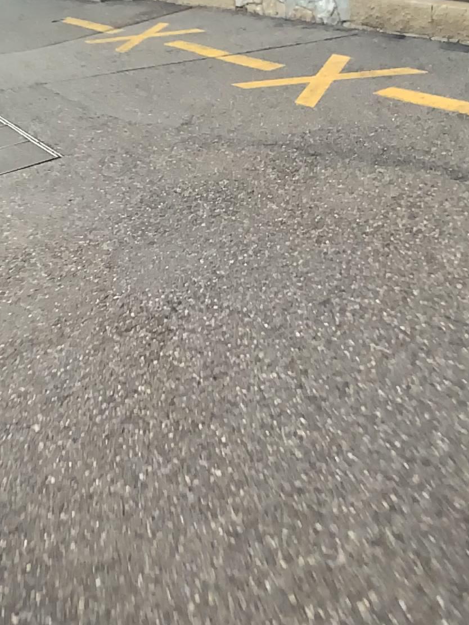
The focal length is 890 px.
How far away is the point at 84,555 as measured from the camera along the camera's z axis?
203cm

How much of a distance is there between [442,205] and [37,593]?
7.56 ft

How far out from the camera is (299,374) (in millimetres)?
2604

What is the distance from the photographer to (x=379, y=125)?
464 centimetres

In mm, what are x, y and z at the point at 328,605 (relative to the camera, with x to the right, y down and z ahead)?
(188, 585, 1780)

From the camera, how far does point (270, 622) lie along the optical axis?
69.5 inches

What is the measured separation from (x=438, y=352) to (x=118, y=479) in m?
0.99

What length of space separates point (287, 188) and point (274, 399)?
5.75 feet

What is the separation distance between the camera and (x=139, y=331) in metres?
2.99

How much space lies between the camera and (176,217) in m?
3.93

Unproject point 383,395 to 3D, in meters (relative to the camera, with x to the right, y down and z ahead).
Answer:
(0.40, 0.22, 2.44)

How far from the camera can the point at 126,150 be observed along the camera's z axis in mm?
4965

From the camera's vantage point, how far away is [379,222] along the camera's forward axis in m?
3.53

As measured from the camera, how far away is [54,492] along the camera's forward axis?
2258 millimetres

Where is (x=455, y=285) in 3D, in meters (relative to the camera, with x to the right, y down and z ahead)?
(0.72, -0.09, 2.94)
